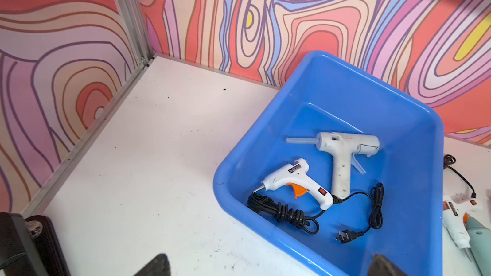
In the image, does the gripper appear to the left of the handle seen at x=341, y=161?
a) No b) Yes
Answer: b
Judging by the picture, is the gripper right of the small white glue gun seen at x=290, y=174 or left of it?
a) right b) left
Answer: b
